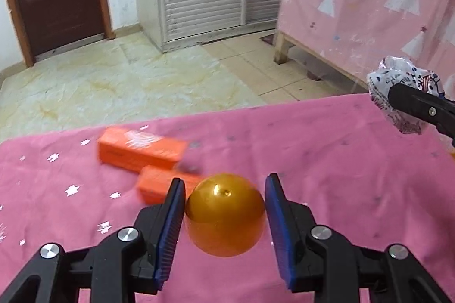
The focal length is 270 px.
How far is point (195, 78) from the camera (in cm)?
174.1
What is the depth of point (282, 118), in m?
0.307
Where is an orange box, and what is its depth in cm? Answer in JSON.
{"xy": [123, 147], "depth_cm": 23.7}
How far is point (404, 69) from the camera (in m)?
0.162
